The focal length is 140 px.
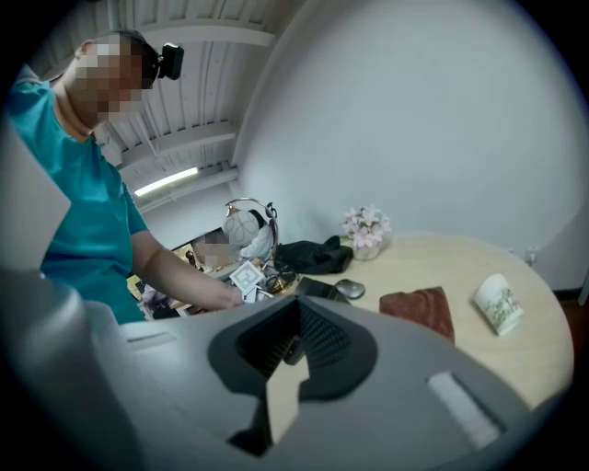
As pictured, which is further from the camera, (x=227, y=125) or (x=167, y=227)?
(x=167, y=227)

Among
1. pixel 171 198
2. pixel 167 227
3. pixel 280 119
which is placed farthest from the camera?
pixel 167 227

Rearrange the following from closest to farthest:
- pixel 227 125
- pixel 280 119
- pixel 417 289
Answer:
pixel 417 289 → pixel 280 119 → pixel 227 125

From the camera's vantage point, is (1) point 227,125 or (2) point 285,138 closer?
(2) point 285,138

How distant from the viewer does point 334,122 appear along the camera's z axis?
888 mm

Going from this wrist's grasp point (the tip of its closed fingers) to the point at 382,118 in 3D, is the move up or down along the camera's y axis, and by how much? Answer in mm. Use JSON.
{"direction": "up", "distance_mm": 756}

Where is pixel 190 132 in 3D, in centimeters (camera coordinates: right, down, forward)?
(-160.7, -152.2, 156.6)

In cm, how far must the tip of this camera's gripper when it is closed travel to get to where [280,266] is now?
48.4

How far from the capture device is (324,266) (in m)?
0.495

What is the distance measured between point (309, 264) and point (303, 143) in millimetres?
1191

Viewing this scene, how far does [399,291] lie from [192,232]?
152.99 inches

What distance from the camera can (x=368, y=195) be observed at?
38.28 inches

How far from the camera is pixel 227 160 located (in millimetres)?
3084

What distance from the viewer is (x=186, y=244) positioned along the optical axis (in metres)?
2.939

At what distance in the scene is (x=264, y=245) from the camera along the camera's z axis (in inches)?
51.29

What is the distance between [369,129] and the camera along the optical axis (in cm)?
73.3

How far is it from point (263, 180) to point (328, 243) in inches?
74.06

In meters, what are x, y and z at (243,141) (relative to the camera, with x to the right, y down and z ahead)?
(-0.912, -1.587, 2.103)

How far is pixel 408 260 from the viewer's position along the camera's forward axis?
367 mm

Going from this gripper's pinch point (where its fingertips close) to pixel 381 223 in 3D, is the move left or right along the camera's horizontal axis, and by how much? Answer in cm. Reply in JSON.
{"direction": "right", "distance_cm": 30.1}

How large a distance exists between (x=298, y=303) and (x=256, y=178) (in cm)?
255.4

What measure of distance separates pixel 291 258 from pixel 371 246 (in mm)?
384

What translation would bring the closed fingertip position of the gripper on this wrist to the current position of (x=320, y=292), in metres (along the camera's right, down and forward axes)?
(0.063, 0.084, 0.186)

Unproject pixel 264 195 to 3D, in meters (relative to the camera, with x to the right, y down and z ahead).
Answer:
(-0.537, -0.631, 2.341)

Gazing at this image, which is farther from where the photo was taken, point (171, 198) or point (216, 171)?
point (216, 171)

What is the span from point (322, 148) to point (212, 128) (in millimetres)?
1955

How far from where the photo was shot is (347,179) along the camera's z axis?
105.6 centimetres
